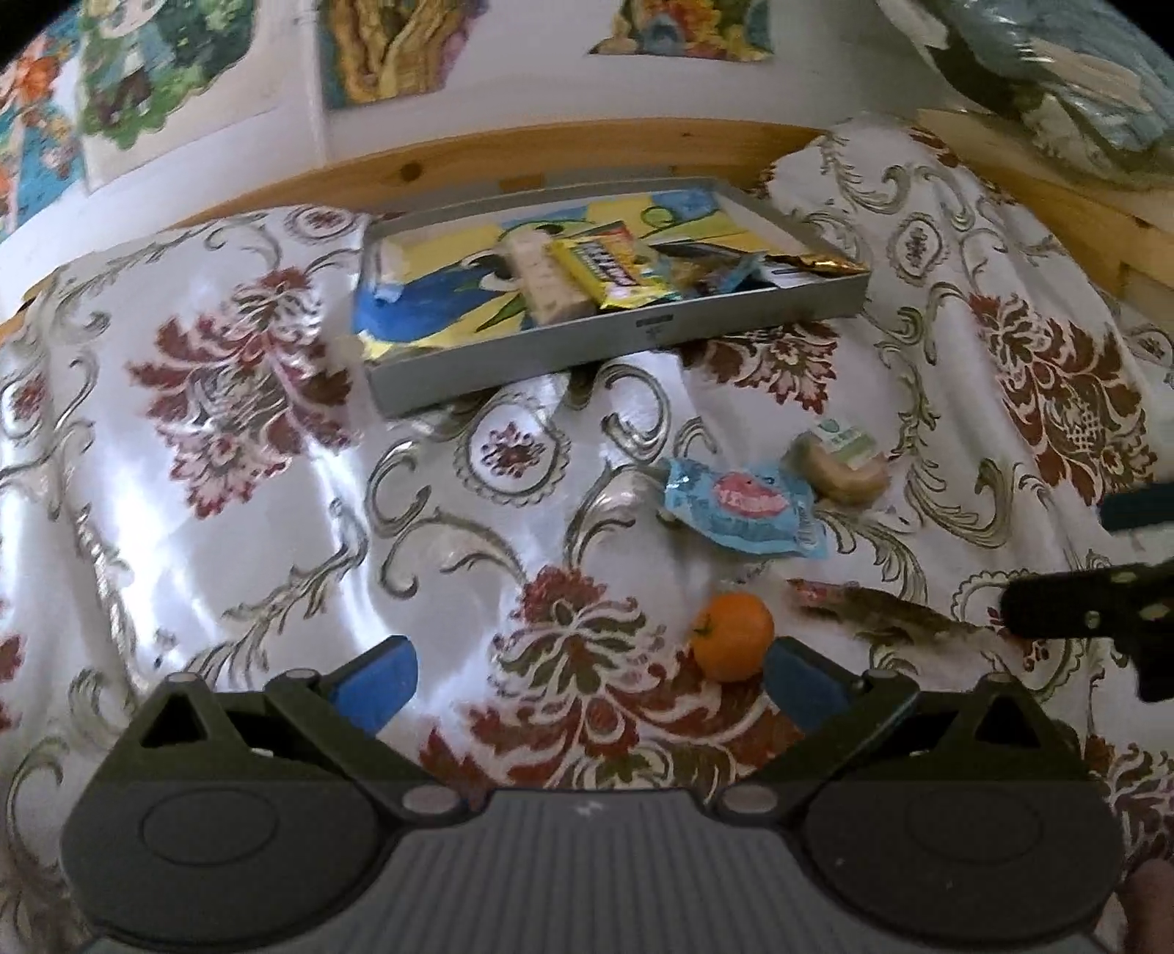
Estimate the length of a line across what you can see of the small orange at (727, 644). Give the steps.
Physical size ≈ 3.9 cm
Opposite edges: (714, 679), (748, 593)
Size in pixels = √((748 − 714)² + (679 − 593)²) = 92 px
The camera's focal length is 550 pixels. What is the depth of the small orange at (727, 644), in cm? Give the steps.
Depth = focal length × physical size ÷ size in pixels = 550 × 3.9 ÷ 92 = 23.3 cm
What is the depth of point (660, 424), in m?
0.30
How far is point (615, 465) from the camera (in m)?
0.28
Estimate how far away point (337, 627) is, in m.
0.21
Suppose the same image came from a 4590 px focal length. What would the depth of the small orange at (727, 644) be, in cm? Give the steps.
Depth = focal length × physical size ÷ size in pixels = 4590 × 3.9 ÷ 92 = 194.6 cm
